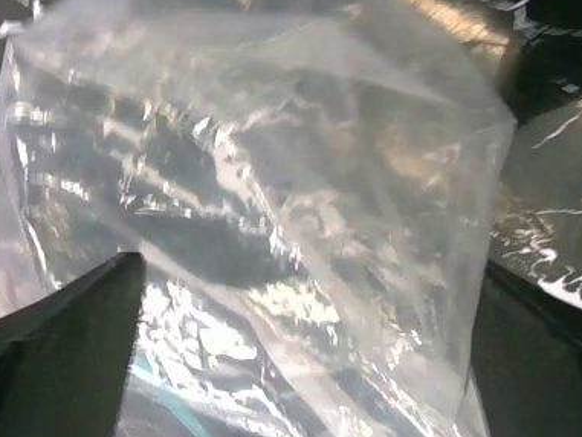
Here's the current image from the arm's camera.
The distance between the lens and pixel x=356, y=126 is 6.2 inches.
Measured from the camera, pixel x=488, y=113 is 5.8 inches away.
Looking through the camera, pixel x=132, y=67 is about 6.5 inches away.
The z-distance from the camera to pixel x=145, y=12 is 6.1 inches.
